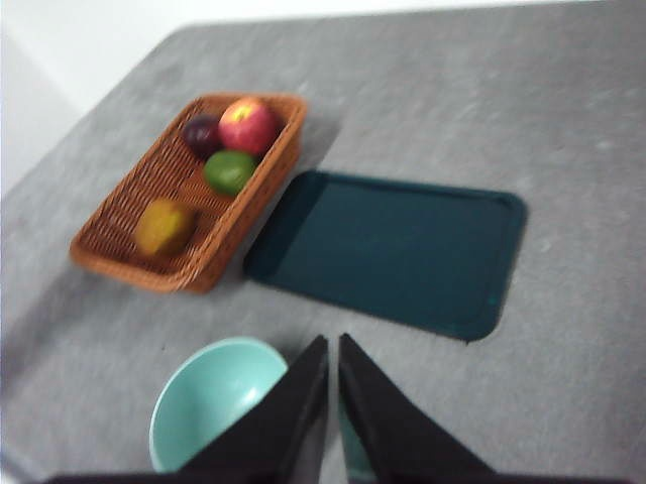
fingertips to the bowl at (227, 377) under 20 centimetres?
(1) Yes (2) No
(2)
